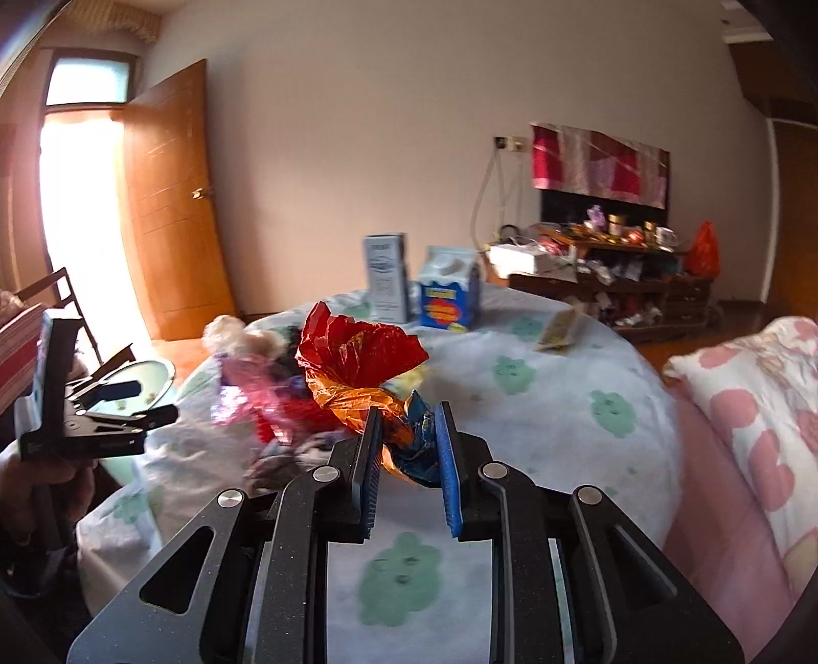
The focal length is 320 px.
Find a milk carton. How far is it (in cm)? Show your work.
Location: (450, 275)
Edges: (449, 247), (449, 329)
Size in the image = 329 − 247 = 82 px
Physical size ≈ 11.3 cm
Distance = focal length × physical size / size in the image = 320 × 11.3 / 82 = 44.1 cm
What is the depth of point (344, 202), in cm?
165.0
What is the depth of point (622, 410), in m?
0.24
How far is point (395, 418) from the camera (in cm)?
11.9
